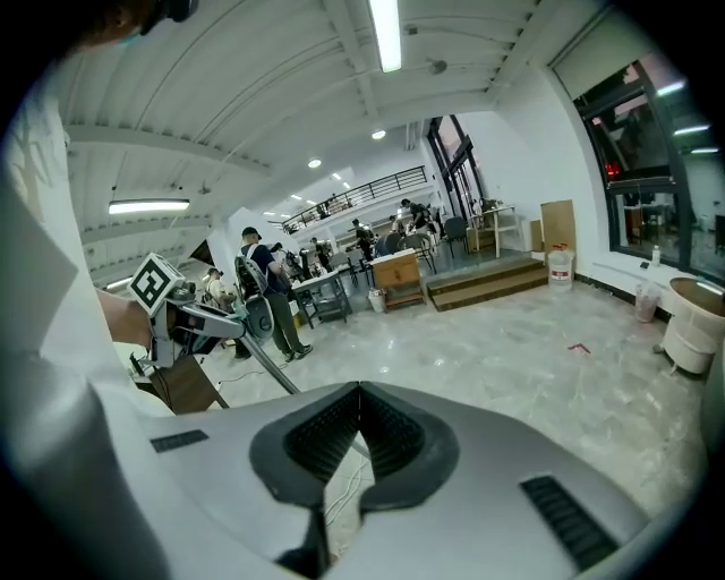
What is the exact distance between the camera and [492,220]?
2447mm

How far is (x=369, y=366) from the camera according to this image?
1427 mm

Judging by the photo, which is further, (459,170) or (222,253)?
(459,170)

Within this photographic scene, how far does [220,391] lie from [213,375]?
69.1 centimetres

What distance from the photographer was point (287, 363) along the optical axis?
6.250ft

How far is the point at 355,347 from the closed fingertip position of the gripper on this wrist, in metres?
1.76

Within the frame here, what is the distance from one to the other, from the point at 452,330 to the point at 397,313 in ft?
2.83

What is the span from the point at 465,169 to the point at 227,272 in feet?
20.20

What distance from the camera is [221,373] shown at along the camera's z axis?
2025 mm

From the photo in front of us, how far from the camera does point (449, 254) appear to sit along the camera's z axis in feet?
11.08

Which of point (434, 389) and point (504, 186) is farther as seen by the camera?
point (504, 186)

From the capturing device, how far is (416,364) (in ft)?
4.16

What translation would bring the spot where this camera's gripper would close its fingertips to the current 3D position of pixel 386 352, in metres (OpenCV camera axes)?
(0.206, 0.445, 1.434)

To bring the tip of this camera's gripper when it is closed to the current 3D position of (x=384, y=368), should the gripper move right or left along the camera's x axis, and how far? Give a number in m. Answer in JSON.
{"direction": "right", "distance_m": 0.165}

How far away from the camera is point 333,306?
105.92 inches

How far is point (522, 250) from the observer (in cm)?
208.9

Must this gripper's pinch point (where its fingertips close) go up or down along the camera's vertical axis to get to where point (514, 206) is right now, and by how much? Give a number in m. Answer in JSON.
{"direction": "up", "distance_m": 1.407}

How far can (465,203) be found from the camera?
428.9cm

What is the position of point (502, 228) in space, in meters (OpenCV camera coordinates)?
(2.035, -1.056, 2.037)

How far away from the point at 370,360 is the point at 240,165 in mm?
2894

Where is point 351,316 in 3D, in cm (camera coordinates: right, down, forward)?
(-21.4, 27.5, 267.0)

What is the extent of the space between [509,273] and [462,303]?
86.2cm

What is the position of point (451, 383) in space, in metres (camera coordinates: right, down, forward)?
(0.557, 0.546, 0.978)

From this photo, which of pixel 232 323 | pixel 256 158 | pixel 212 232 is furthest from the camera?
pixel 212 232

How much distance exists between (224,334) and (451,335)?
1.59m

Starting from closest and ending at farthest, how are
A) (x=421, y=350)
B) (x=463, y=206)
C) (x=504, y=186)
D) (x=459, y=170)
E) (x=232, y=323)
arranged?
(x=232, y=323) < (x=421, y=350) < (x=504, y=186) < (x=459, y=170) < (x=463, y=206)
